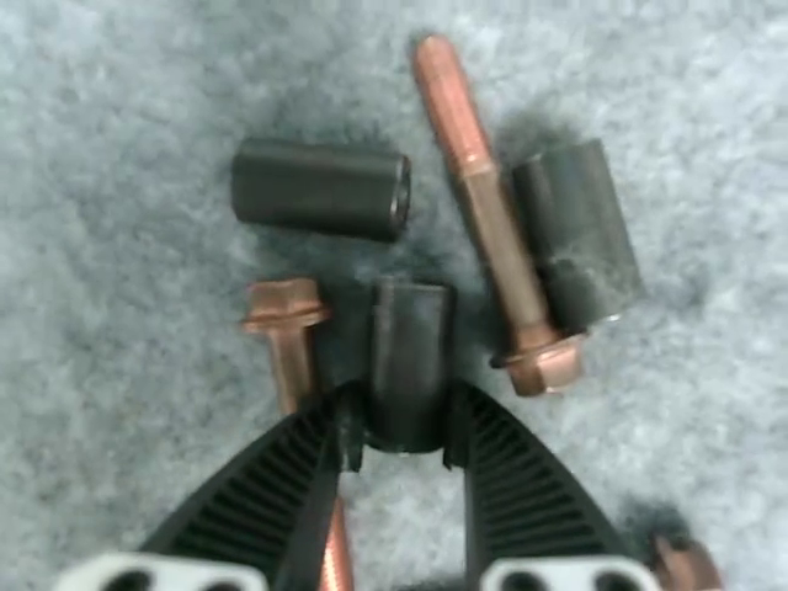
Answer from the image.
When the long copper bolt at (543, 363) is dragged toward the photo's centre, which side of it leads, left or right?
left
Suppose the lens faces south horizontally: is the long copper bolt at (543, 363) more to the east or west of the image centre?
west
